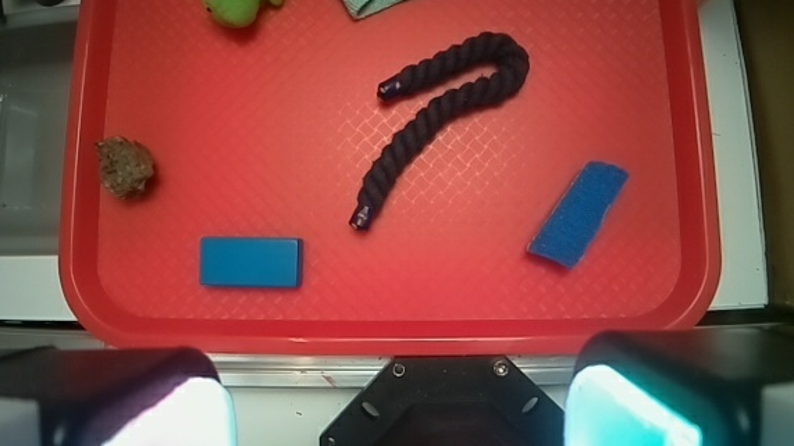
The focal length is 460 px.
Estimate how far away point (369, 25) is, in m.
0.319
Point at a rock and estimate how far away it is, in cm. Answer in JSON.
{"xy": [127, 167], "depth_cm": 28.8}
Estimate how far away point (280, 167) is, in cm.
31.1
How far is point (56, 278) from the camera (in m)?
0.315
